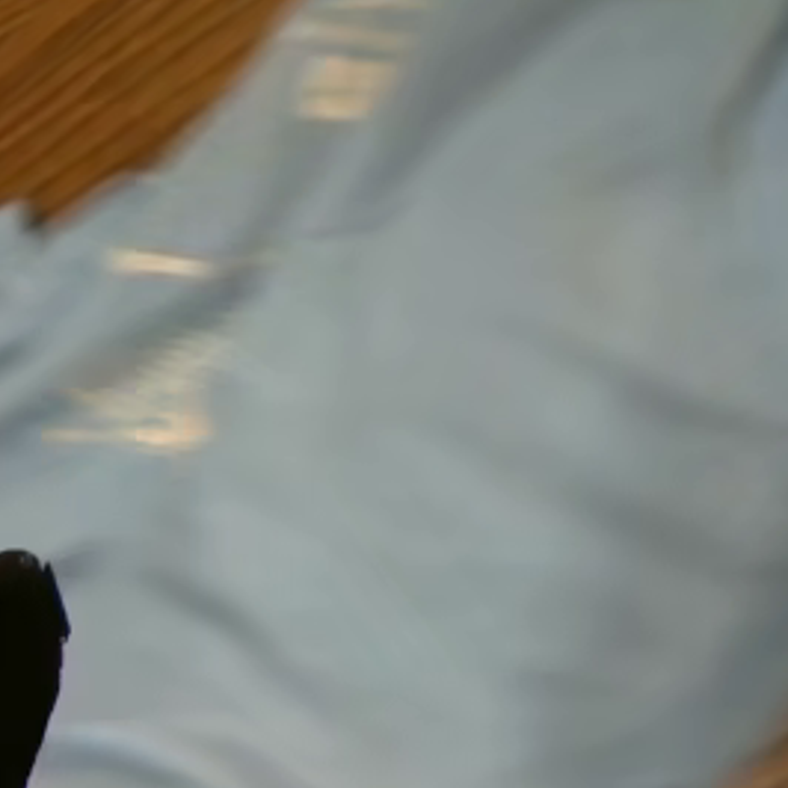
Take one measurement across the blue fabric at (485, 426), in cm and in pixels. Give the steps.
Physical size ≈ 24.9 cm
Opposite edges: (209, 124), (768, 736)
Size in the image = √((768 - 209)² + (736 - 124)²) = 829 px
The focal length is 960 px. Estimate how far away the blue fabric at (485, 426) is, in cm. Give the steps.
Depth = focal length · physical size / size in the image = 960 · 24.9 / 829 = 28.8 cm
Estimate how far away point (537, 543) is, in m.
0.279
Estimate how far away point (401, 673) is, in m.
0.286
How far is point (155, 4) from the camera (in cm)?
32.7
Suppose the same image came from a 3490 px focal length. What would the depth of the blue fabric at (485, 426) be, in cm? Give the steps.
Depth = focal length · physical size / size in the image = 3490 · 24.9 / 829 = 104.8 cm
